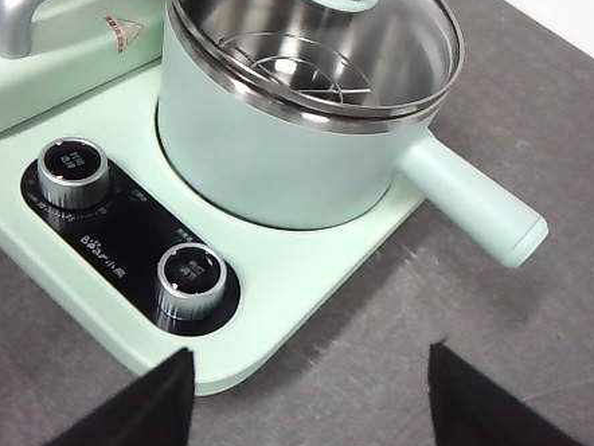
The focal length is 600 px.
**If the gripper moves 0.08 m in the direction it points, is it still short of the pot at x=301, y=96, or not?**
Yes

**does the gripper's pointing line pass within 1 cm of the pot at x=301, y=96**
No

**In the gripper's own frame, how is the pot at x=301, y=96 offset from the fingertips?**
0.005 m left, then 0.027 m up, then 0.166 m forward

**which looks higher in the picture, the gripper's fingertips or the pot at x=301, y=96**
The pot at x=301, y=96

